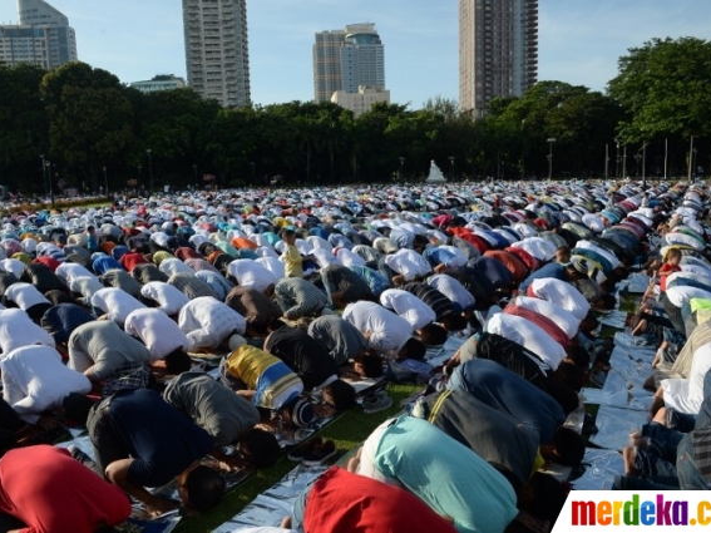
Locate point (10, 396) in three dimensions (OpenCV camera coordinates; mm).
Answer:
(-2679, 1013, 5261)

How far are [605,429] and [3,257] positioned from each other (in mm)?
10355

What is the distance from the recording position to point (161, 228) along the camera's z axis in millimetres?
15411

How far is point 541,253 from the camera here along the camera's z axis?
11.5m

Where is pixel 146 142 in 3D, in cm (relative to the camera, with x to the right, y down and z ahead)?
(-1398, -829, 4520)

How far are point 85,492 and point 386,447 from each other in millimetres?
1526

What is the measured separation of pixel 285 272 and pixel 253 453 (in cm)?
564

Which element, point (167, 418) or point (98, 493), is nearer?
point (98, 493)

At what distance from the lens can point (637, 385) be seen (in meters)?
6.21

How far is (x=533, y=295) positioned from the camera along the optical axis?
760cm

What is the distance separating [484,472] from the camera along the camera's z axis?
10.9 ft

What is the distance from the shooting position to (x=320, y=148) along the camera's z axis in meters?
51.2

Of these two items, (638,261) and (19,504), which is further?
(638,261)

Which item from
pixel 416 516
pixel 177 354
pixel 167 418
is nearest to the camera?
pixel 416 516

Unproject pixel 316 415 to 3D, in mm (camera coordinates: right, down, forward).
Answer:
(-323, 1239, 5614)

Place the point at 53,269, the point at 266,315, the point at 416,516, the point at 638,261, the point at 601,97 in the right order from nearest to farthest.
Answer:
the point at 416,516, the point at 266,315, the point at 53,269, the point at 638,261, the point at 601,97

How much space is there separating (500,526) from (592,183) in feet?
111

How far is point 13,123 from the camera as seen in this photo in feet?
141

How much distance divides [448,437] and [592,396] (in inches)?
118

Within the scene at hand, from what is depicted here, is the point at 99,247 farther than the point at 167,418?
Yes

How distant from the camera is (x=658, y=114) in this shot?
38.9 meters

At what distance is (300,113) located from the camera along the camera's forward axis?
55044mm

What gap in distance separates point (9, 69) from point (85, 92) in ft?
18.8
